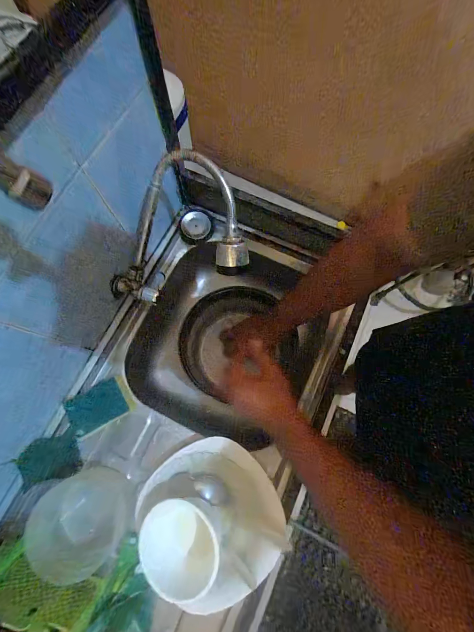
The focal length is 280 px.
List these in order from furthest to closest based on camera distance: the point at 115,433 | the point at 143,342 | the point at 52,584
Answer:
1. the point at 143,342
2. the point at 115,433
3. the point at 52,584

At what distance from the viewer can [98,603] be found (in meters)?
0.40

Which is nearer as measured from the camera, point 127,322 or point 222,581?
point 222,581

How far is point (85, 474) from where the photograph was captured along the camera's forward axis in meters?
0.47

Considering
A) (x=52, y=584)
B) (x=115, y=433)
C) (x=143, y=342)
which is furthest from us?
(x=143, y=342)

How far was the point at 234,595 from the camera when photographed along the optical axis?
0.41 meters

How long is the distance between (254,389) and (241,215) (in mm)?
366

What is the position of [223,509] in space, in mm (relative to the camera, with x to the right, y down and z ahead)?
(-22, 313, 449)

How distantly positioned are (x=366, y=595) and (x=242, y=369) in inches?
15.24

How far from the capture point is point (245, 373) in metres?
0.61

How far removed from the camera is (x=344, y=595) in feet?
1.25

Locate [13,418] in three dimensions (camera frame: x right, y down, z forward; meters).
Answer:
(-0.359, 0.164, 0.445)

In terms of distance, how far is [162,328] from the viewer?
67.4cm

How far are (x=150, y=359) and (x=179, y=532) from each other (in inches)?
13.47

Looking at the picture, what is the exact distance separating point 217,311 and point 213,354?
3.79 inches

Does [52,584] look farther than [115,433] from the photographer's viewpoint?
No

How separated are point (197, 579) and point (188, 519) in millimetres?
72

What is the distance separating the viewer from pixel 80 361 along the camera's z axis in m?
0.50

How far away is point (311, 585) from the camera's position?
15.57 inches

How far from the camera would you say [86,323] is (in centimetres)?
50.3

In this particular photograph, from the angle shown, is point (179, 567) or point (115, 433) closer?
point (179, 567)

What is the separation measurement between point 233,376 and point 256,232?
31.5 cm

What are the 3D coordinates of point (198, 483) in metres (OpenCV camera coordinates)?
(-0.064, 0.277, 0.459)
